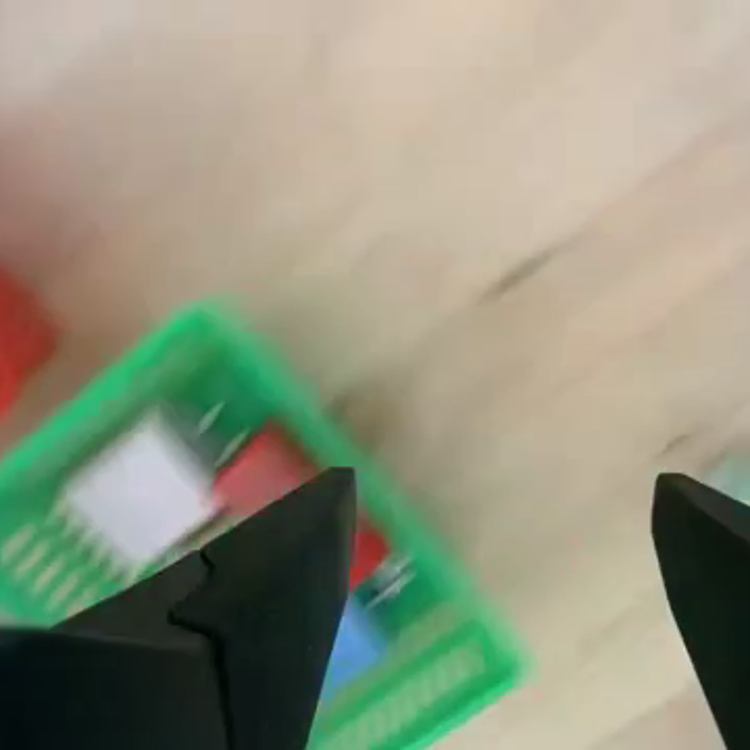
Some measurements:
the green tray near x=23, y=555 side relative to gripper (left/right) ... left
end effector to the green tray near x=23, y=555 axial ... 83 mm
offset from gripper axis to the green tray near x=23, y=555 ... left: 142 mm; down: 69 mm
